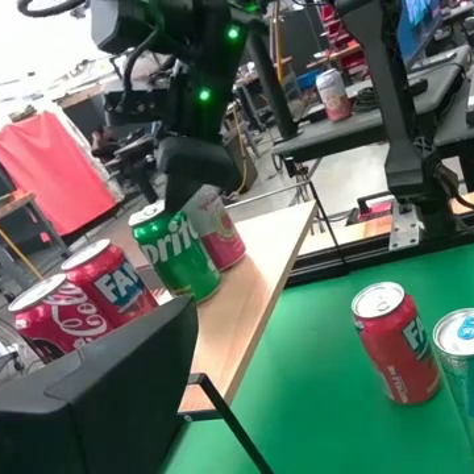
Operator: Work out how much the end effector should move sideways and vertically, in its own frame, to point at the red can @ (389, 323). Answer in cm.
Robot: right 7.4 cm, down 15.7 cm
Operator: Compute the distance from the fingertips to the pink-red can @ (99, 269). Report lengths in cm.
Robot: 38.0 cm
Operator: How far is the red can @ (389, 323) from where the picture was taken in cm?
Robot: 40.6 cm
